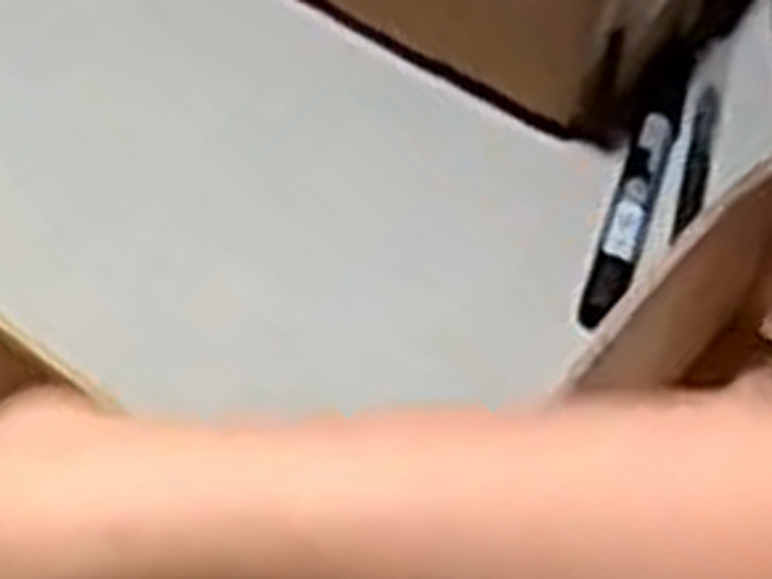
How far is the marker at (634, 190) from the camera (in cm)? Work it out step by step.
Edge pixels: (682, 50), (594, 331)
Physical span parallel to the image plane ≈ 10.6 cm
Span in the image = √((682 - 594)² + (331 - 50)²) = 294 px
Focal length ≈ 2030 px
Distance = focal length × physical span / span in the image = 2030 × 10.6 / 294 = 73.2 cm
